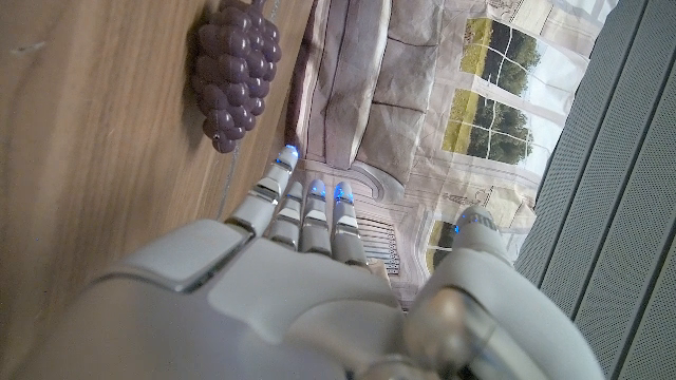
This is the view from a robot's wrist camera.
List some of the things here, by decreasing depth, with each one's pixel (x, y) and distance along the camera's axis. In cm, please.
gray perforated panel: [614, 41], 122.4 cm
printed fabric backdrop: [431, 110], 62.3 cm
purple grape bunch: [238, 57], 18.6 cm

